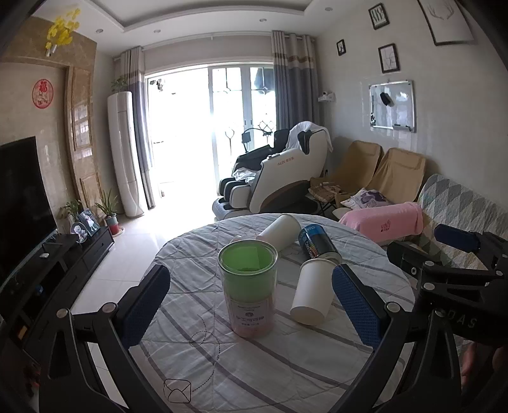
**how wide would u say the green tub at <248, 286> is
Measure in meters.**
0.059 m

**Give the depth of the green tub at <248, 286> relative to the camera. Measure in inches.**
7.6 in

